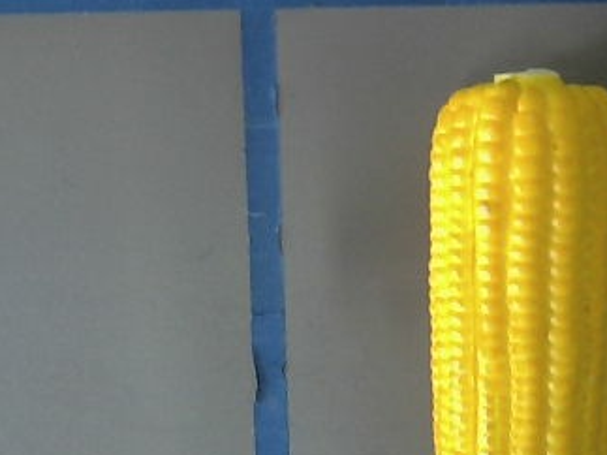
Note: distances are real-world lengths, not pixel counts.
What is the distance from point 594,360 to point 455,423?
0.039m

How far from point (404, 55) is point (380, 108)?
16mm

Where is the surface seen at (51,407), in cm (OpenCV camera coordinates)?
(-7.5, 5.4, 27.1)

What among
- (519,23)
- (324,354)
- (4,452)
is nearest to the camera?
(519,23)

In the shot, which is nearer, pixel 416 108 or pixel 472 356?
pixel 472 356

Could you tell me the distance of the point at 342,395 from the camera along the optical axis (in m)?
0.256

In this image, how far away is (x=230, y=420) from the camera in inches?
10.33

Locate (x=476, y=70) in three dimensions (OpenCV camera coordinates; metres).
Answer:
(0.048, -0.043, 0.237)

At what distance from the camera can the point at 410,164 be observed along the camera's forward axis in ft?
0.799

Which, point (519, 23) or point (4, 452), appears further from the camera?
point (4, 452)

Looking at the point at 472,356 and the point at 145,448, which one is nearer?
the point at 472,356

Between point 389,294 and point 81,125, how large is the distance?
0.327 feet

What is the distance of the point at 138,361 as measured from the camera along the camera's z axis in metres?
0.265

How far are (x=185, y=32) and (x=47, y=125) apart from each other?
48 mm

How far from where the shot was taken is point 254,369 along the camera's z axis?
0.849ft

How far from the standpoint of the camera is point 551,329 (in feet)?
0.654

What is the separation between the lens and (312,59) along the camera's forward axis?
0.802 ft

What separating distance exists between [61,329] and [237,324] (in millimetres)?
53

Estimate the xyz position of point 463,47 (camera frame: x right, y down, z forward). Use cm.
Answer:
(4.4, -4.9, 23.7)

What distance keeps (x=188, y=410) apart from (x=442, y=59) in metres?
0.127

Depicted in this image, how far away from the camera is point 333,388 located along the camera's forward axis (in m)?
0.256

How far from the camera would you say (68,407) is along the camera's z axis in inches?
10.65

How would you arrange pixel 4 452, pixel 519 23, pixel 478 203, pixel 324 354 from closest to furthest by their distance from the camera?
pixel 478 203 < pixel 519 23 < pixel 324 354 < pixel 4 452
